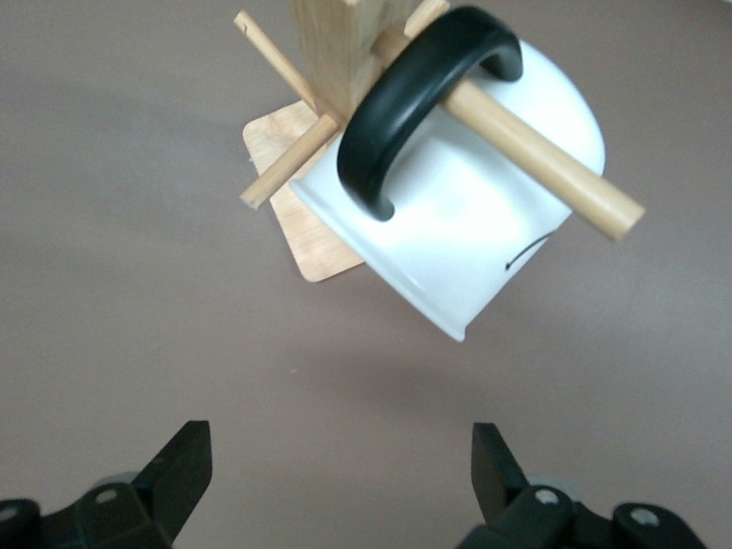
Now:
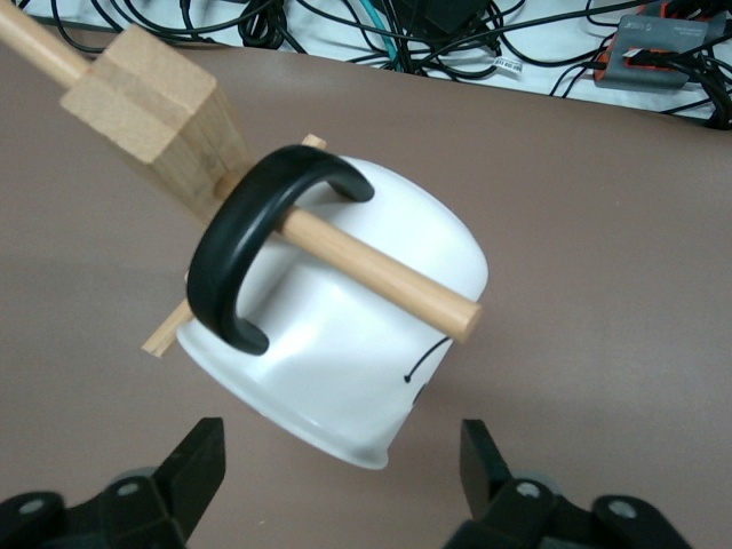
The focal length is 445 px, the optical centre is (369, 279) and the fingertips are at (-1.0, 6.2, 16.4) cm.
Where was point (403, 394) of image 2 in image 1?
[498, 280]
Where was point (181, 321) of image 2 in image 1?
[282, 177]
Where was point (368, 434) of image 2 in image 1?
[457, 306]
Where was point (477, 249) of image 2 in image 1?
[601, 142]
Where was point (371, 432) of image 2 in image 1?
[459, 306]
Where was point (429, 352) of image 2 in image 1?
[531, 246]
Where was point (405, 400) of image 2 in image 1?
[497, 286]
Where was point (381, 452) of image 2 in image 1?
[463, 326]
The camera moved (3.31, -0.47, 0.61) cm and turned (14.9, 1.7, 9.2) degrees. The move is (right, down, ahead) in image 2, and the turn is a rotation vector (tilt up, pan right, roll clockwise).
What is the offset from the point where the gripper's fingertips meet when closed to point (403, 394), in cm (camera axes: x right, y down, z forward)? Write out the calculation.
Same point in image 1: (498, 280)
Lens distortion: small
Without the rotation = (498, 280) rotated by (-14.9, -1.7, -9.2) degrees = (495, 377)
Disparity in x = 495 - 403 = 92 px
Pixels from centre = 495 - 369 = 126 px
Depth = (focal length * move right - pixels from centre * move ahead) / disparity = (445 * 3.31 - 126 * 0.61) / 92 = (1472.95 - 76.86) / 92 = 1396.09 / 92 = 15.2 cm
Right of the camera = (x - centre x) * depth / focal length = (403 - 369) * 15.2 / 445 = 1.2 cm
Down from the camera = (y - centre y) * depth / focal length = (394 - 279) * 15.2 / 445 = 3.9 cm
From the fingertips = (right, down, depth) - fingertips = (1.2, 3.9, 15.2) - (-1.0, 6.2, 16.4) = (2.2, -2.3, -1.2) cm
Is that point where the fingertips would close? no
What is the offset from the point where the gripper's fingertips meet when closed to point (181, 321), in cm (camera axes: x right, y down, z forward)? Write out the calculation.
Same point in image 1: (282, 177)
Lens distortion: small
Without the rotation = (282, 177) rotated by (-14.9, -1.7, -9.2) degrees = (264, 310)
Disparity in x = 264 - 181 = 83 px
Pixels from centre = 264 - 369 = -105 px
Depth = (focal length * move right - pixels from centre * move ahead) / disparity = (445 * 3.31 - (-105) * 0.61) / 83 = (1472.95 - (-64.05)) / 83 = 1537 / 83 = 18.5 cm
Right of the camera = (x - centre x) * depth / focal length = (181 - 369) * 18.5 / 445 = -7.8 cm
Down from the camera = (y - centre y) * depth / focal length = (321 - 279) * 18.5 / 445 = 1.7 cm
From the fingertips = (right, down, depth) - fingertips = (-7.8, 1.7, 18.5) - (-1.0, 6.2, 16.4) = (-6.8, -4.5, 2.1) cm
Is that point where the fingertips would close? no
